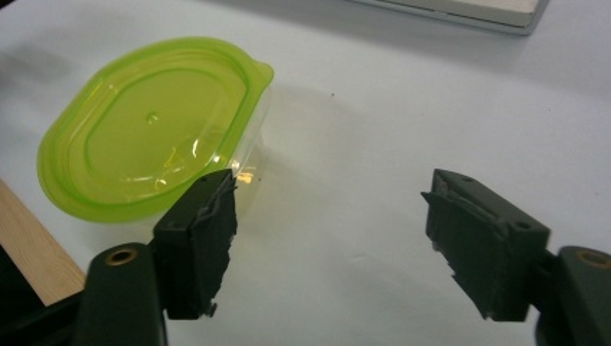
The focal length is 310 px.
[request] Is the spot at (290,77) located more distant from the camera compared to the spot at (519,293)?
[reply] yes
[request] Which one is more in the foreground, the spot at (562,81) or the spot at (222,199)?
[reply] Closer: the spot at (222,199)
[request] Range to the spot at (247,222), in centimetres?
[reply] Close to 17.5cm.
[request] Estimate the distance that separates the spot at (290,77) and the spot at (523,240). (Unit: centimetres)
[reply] Around 19.1cm.
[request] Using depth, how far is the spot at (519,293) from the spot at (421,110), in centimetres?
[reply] About 14.0cm apart.
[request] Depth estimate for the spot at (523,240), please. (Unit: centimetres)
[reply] That's 6.5cm.
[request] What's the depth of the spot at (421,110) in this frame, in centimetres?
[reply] Looks like 19.0cm.
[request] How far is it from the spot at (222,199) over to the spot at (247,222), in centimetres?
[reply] 9.3cm
